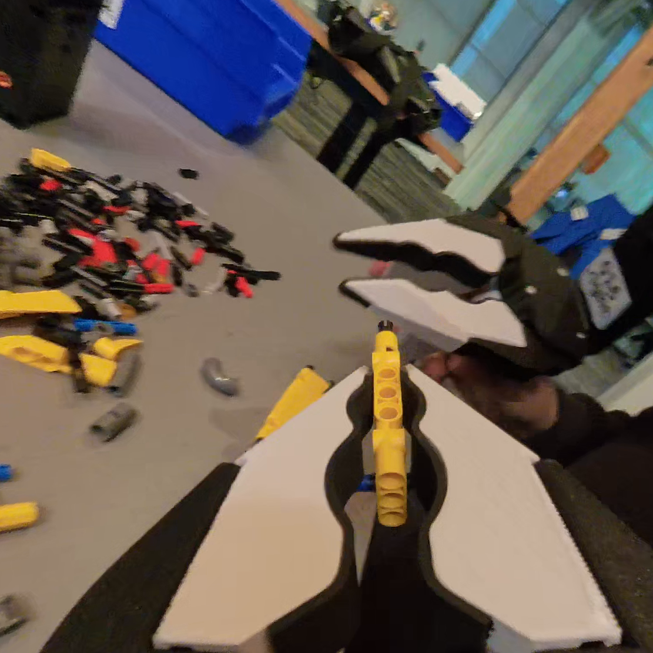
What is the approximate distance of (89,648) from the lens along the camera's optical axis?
0.197ft

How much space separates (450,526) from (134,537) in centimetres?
12.7

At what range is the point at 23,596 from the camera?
131 millimetres

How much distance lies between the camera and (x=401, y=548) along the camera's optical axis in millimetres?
235

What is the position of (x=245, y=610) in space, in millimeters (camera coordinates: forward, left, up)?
(62, 11, -41)

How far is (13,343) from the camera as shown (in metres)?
0.19

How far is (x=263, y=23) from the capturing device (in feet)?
1.51

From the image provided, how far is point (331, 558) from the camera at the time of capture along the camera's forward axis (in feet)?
0.23

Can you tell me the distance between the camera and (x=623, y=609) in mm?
55

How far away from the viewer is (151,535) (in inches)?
3.08

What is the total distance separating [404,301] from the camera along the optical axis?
0.22 meters

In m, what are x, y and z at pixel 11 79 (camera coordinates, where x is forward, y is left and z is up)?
(0.303, 0.157, 0.119)

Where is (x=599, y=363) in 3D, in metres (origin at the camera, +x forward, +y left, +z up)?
(4.467, -2.804, -0.410)
